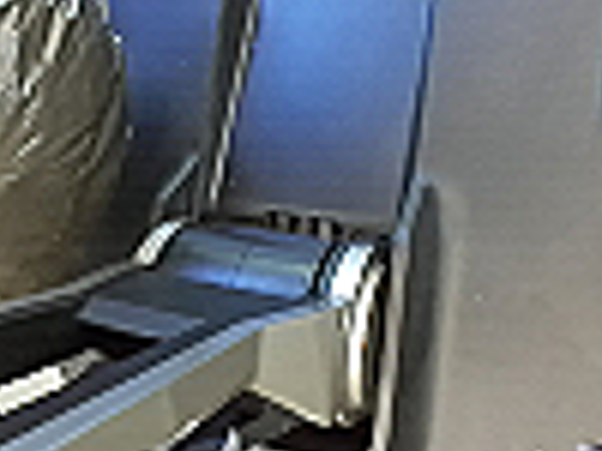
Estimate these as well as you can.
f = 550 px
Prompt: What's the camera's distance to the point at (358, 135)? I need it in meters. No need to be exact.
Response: 0.44

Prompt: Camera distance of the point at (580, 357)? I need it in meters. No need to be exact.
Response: 0.36

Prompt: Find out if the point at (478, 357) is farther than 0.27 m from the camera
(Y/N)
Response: Y

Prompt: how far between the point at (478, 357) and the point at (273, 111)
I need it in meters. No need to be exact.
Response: 0.26

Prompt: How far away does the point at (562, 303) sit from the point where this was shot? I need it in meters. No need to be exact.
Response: 0.36

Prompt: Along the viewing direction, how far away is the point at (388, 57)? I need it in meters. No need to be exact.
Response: 0.44

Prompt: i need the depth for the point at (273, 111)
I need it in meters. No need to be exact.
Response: 0.48

